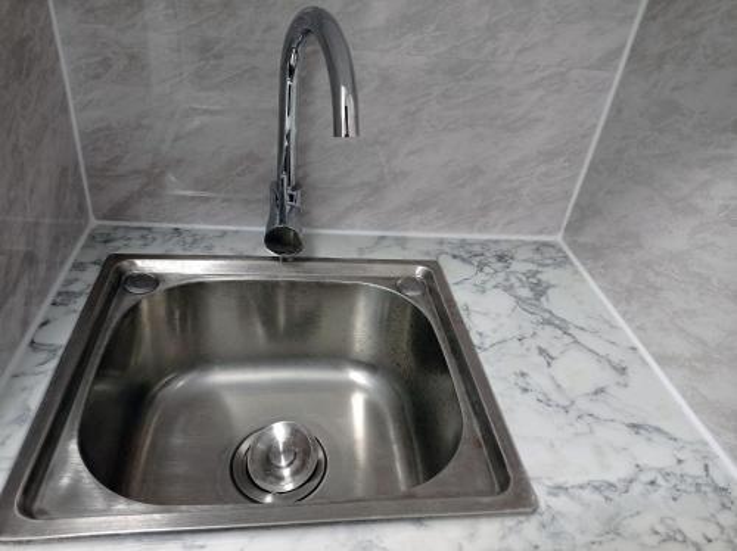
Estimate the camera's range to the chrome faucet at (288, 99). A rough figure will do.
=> Approx. 0.93 m
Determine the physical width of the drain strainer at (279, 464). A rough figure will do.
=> Approx. 0.11 m
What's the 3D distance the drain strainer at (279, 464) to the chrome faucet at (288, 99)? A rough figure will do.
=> Approx. 0.44 m
